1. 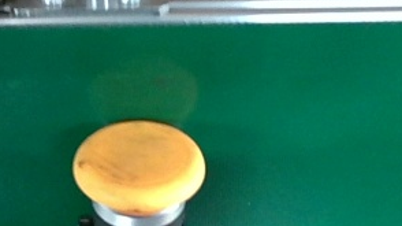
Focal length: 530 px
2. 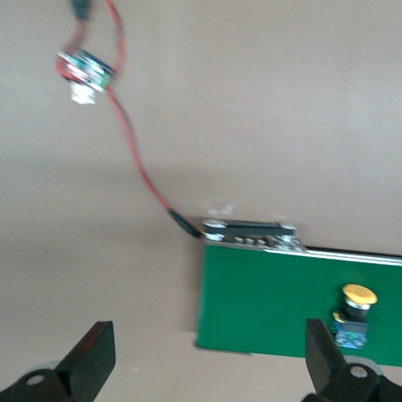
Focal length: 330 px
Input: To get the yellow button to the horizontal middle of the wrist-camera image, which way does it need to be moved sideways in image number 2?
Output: Left.
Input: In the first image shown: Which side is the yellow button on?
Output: Left.
